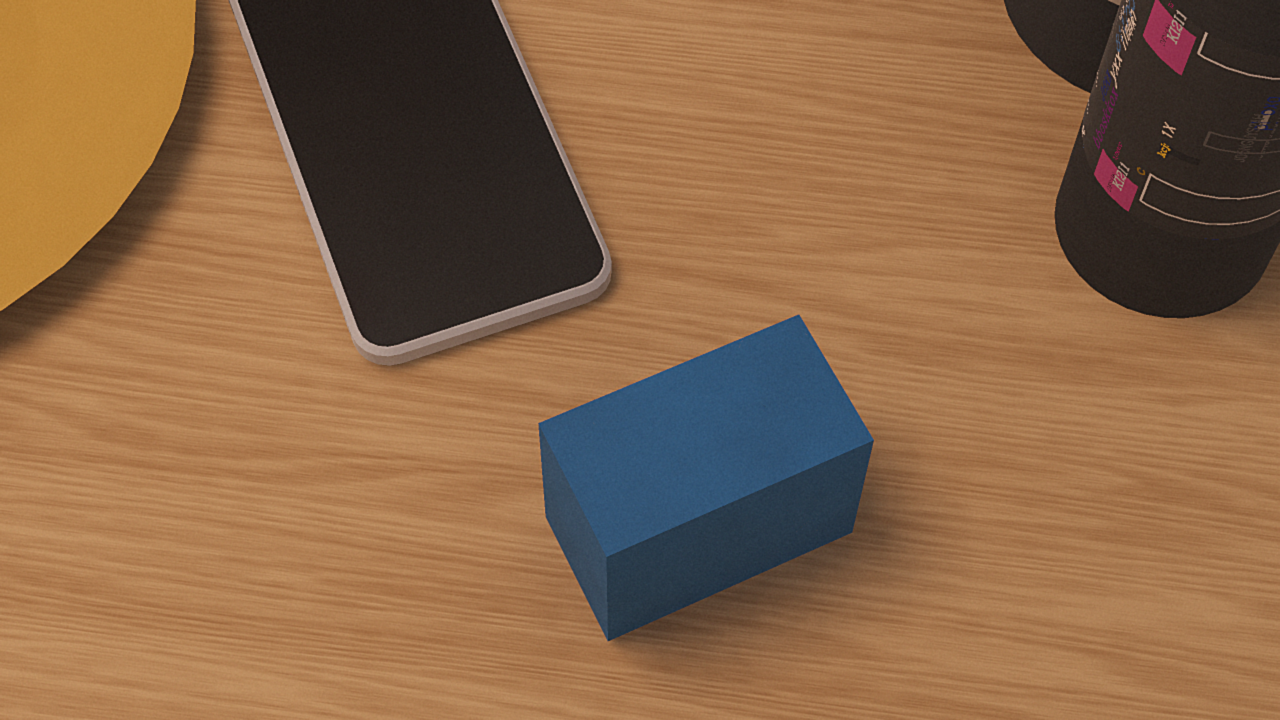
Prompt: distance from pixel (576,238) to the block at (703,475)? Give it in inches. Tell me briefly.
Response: The distance is about 4.2 in.

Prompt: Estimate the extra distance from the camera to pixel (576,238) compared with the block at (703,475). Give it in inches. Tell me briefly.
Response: By about 3.3 in.

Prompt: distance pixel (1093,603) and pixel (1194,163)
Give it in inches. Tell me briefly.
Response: ~4.4 in

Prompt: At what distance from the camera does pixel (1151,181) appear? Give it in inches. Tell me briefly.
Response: Close to 20.3 in.

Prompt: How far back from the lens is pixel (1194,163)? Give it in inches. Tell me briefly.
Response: Pixel (1194,163) sits about 19.7 in away.

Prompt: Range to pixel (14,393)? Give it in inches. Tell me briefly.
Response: Depth: 21.6 in.

